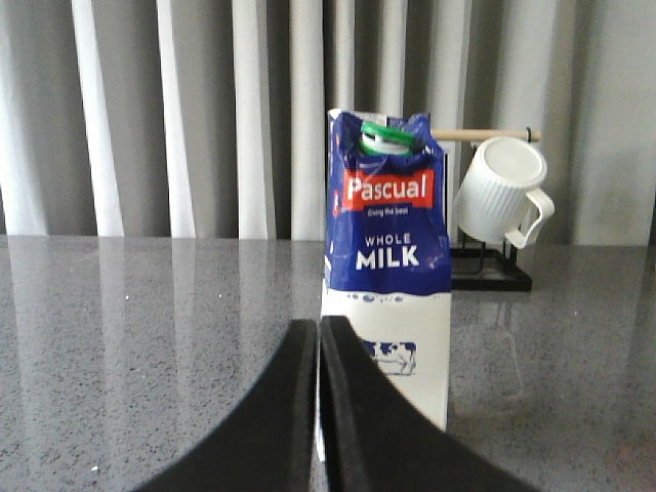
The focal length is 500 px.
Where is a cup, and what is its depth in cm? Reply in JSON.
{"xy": [499, 189], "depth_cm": 53.1}
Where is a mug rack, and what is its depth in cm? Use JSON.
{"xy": [482, 267], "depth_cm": 63.8}
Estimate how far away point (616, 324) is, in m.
0.50
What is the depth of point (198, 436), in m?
0.33
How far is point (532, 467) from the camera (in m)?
0.30
